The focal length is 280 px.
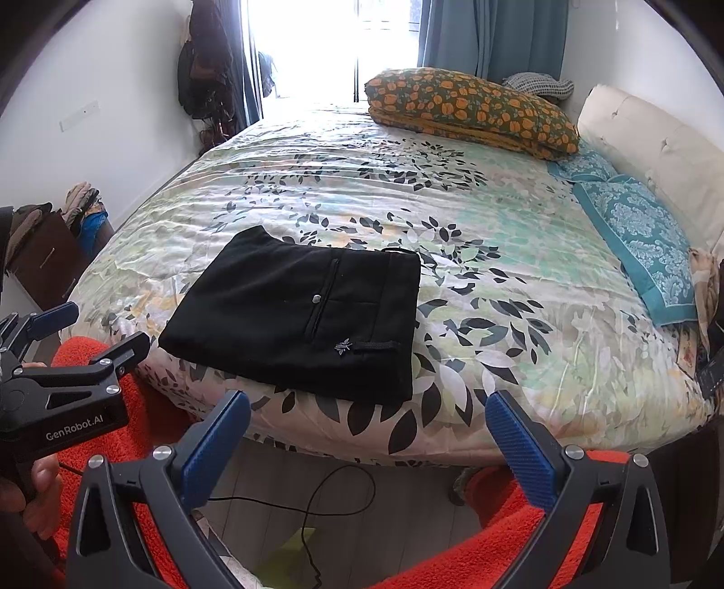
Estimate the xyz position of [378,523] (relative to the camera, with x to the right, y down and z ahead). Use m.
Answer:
(0.030, 0.531, 0.551)

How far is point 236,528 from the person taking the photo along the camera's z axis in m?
0.517

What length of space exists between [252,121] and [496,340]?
3.113 metres

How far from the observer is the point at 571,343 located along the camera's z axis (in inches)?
14.06

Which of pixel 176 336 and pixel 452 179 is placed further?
pixel 452 179

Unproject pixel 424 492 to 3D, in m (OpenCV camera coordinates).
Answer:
(0.150, 0.468, 0.602)

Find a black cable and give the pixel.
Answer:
(326, 503)

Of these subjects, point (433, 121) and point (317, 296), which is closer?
point (317, 296)

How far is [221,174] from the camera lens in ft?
2.358

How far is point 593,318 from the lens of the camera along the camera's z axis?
386 mm

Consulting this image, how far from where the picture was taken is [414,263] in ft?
1.129

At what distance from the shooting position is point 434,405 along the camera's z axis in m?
0.302

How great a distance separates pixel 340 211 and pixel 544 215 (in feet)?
1.813

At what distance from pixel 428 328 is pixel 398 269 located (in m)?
0.093

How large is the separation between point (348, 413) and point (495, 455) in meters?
0.193

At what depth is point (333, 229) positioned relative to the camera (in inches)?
20.28

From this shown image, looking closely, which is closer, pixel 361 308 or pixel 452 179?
pixel 361 308

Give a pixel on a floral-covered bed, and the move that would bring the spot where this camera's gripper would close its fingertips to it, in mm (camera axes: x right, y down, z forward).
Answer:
(497, 271), offset (238, -110, 334)

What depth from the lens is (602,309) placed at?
401 millimetres
